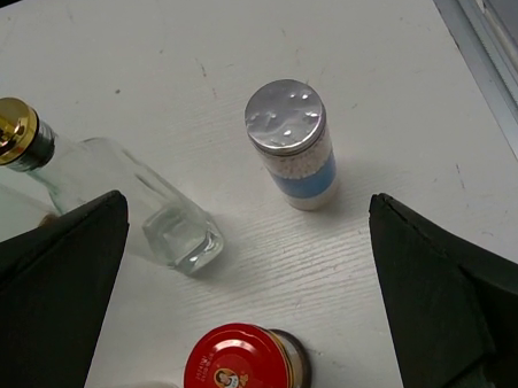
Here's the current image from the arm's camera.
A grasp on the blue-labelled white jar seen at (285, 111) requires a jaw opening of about 2.1 inches.
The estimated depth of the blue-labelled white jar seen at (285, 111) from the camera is 12.5 inches.
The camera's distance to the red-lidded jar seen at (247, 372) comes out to 10.6 inches.
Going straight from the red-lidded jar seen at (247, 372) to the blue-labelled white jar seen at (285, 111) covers 6.7 inches.
